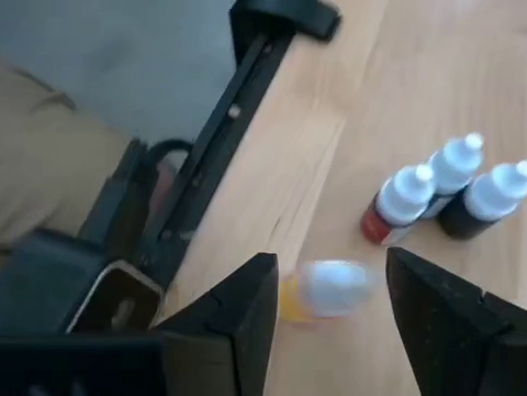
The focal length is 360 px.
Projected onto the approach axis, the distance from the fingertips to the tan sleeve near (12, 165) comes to 0.26 m.
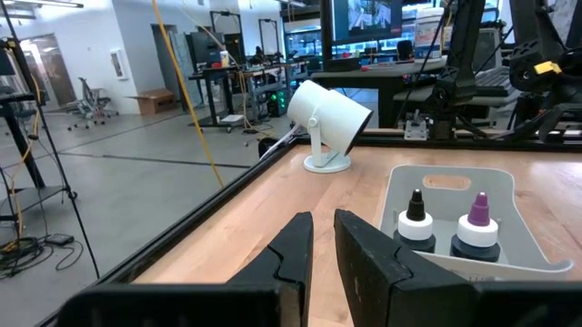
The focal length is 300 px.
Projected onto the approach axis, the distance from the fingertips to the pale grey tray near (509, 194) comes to 0.21 m.
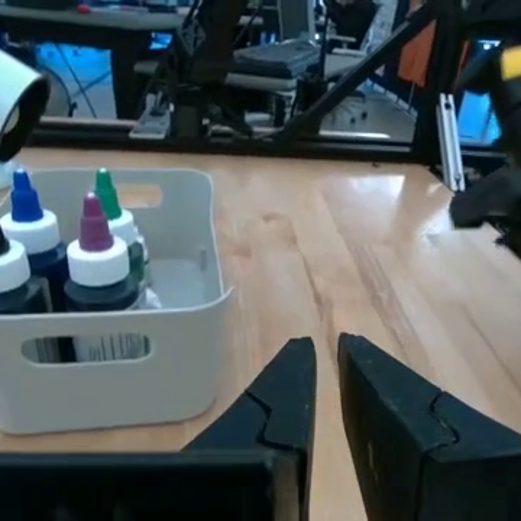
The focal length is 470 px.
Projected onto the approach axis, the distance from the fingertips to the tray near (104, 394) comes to 0.11 m.
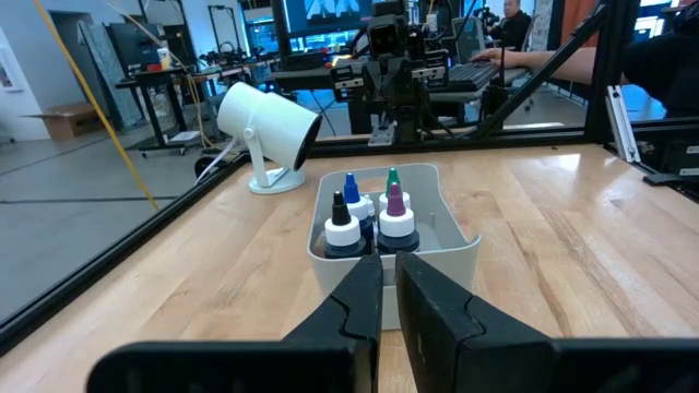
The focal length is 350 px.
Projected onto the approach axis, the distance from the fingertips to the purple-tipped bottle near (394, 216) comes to 0.17 m.
